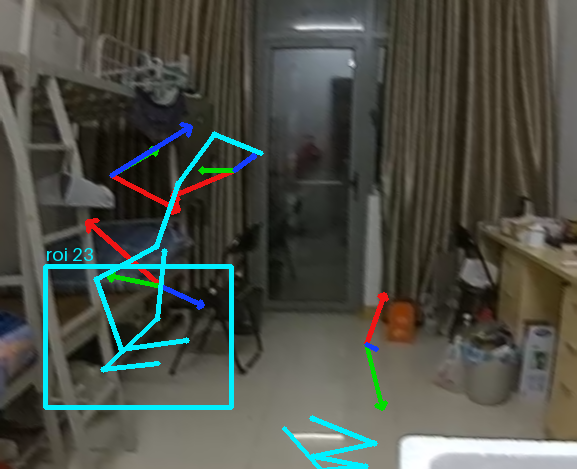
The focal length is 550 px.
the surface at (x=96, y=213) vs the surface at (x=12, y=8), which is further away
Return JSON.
{"result": "surface at (x=96, y=213)"}

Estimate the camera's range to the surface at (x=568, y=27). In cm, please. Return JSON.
{"result_cm": 321}

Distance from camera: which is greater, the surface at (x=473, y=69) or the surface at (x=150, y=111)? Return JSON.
{"result": "surface at (x=473, y=69)"}

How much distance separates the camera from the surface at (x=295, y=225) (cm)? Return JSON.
{"result_cm": 393}

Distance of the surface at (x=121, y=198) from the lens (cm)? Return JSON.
{"result_cm": 381}

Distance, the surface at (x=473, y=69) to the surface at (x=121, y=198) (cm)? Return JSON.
{"result_cm": 254}

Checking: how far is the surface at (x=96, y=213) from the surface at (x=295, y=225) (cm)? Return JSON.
{"result_cm": 144}

